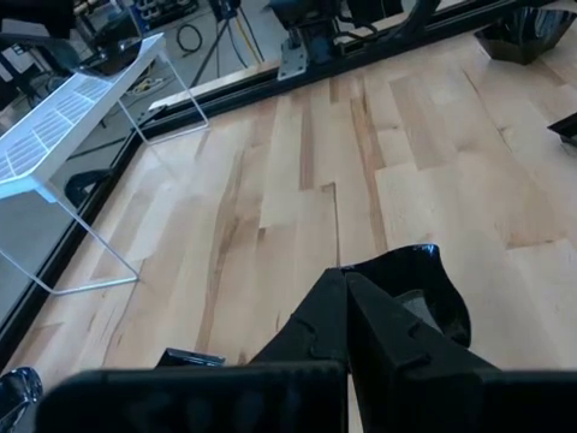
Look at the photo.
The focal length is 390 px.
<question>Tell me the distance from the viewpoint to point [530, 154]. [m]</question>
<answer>It's about 0.35 m away.</answer>
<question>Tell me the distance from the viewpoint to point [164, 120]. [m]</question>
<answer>It's about 0.73 m away.</answer>
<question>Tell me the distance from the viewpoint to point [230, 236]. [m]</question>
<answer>It's about 0.43 m away.</answer>
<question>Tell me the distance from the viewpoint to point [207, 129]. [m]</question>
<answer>It's about 0.67 m away.</answer>
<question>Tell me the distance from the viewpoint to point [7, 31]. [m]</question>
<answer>It's about 0.39 m away.</answer>
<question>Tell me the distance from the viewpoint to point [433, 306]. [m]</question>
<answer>It's about 0.27 m away.</answer>
